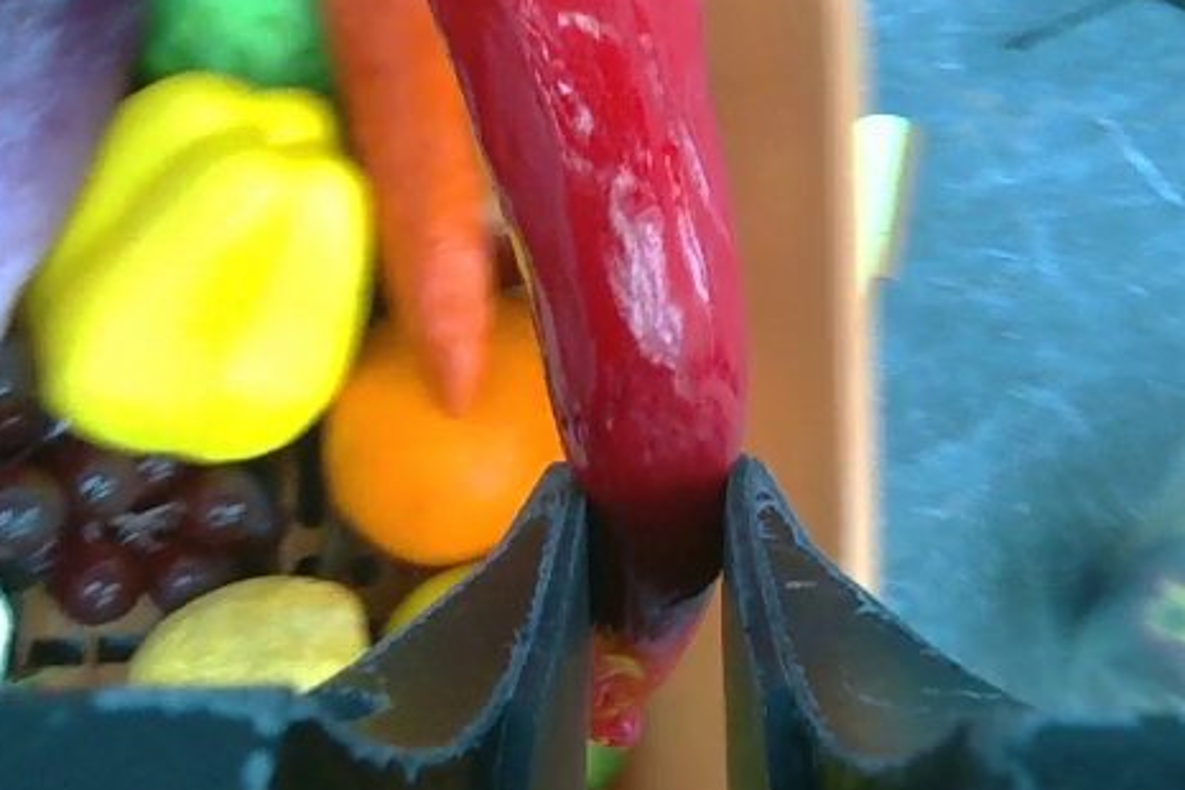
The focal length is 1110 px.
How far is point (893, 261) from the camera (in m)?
0.452
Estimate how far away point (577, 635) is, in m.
0.086
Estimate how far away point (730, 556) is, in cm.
10.7
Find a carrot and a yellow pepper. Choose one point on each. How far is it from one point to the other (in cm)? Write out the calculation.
Carrot: at (411, 128), depth ≈ 24.2 cm
Yellow pepper: at (200, 286), depth ≈ 23.0 cm
Offset across the image ≈ 5.5 cm
Depth offset = 24.2 − 23.0 = 1.2 cm
Total distance = √(offset across the image² + depth offset²) = √(5.5² + 1.2²) = 5.6 cm
